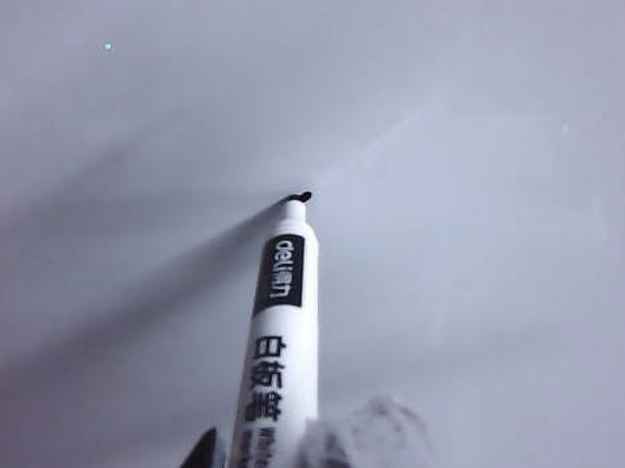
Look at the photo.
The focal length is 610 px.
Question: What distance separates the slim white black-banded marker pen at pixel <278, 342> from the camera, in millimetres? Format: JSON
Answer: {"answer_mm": 124}

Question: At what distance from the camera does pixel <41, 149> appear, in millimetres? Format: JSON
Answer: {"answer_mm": 206}

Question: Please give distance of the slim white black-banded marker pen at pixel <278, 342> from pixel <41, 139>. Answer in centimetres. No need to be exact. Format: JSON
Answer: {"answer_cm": 13}

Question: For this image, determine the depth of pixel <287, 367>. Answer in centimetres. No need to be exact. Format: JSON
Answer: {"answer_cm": 12}

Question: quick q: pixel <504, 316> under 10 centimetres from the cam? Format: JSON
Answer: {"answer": false}

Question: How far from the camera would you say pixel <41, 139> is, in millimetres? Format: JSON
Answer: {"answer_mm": 204}

